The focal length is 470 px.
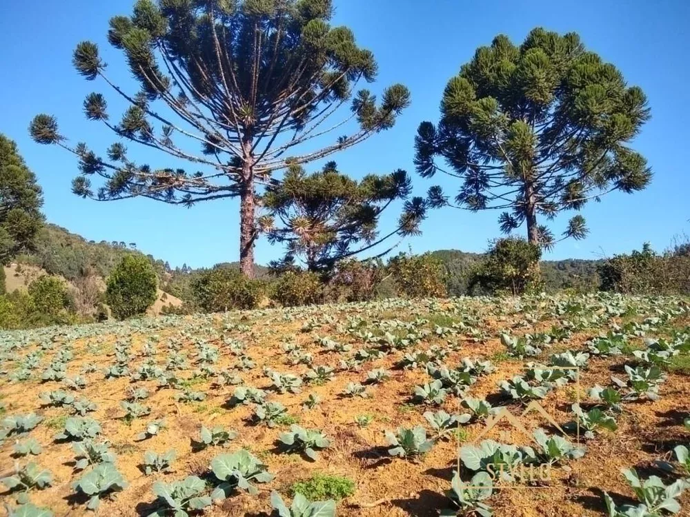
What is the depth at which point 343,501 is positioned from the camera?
224 cm

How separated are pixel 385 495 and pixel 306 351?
2.94m

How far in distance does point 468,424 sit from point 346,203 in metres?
19.4

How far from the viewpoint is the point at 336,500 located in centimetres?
226

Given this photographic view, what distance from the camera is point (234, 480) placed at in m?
2.43

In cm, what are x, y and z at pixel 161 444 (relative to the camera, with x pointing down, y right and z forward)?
(125, -123, 317)

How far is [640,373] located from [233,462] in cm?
266

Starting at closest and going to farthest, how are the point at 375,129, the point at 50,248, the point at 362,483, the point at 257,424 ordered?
the point at 362,483 → the point at 257,424 → the point at 375,129 → the point at 50,248

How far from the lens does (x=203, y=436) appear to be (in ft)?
9.70

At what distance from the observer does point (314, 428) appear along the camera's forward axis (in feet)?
10.2

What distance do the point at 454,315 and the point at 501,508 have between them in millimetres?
4659

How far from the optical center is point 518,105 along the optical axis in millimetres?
21062

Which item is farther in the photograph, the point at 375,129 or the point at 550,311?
the point at 375,129

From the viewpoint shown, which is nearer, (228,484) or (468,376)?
(228,484)

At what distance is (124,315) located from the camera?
22094 millimetres

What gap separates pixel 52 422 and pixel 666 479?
4150 mm

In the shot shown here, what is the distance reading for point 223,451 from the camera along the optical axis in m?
2.90

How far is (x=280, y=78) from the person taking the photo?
73.6 ft

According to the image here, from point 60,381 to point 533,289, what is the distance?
12.9 meters

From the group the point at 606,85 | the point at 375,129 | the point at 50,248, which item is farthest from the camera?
the point at 50,248

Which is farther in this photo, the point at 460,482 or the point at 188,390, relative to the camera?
the point at 188,390

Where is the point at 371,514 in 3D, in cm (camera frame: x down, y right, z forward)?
(115, 12, 211)

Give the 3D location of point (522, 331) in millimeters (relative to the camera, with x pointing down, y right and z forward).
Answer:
(801, 1956, 5191)
